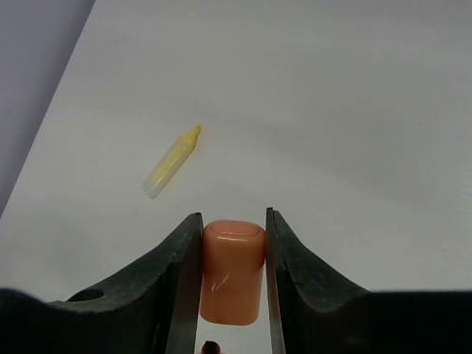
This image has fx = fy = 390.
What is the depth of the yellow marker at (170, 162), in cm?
47.5
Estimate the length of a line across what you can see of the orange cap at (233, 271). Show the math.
Real span ~ 4.1 cm
Edge pixels: (231, 324), (235, 220)
Span in pixels = sqrt((235 - 231)**2 + (324 - 220)**2) = 104 px
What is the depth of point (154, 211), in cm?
45.9
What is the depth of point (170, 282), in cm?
8.6
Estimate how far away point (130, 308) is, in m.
0.064
